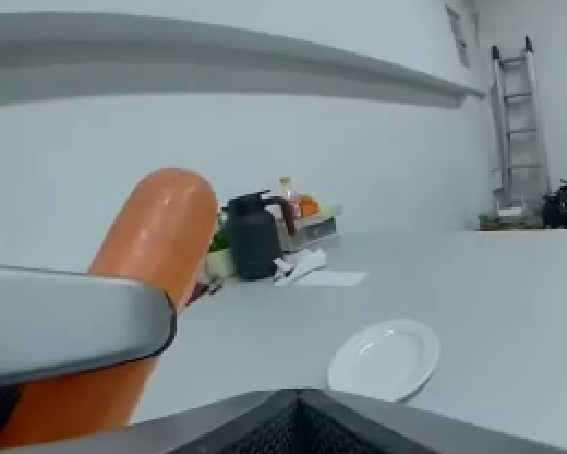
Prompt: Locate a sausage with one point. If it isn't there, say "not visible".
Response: (140, 245)

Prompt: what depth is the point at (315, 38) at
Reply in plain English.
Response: The point at (315, 38) is at a depth of 1131 millimetres.

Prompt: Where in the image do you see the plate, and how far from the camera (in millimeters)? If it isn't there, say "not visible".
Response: (387, 359), 382 millimetres

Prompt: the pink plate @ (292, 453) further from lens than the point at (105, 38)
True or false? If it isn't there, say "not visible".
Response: not visible

